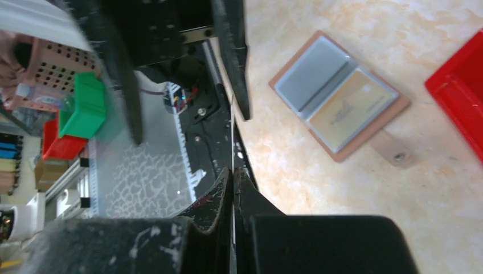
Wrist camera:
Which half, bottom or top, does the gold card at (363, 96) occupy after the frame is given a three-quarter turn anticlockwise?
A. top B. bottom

B.

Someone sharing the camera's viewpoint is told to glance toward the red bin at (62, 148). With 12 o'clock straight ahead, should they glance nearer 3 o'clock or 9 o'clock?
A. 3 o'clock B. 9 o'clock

B.

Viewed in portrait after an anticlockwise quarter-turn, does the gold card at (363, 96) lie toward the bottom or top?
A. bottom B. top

B.

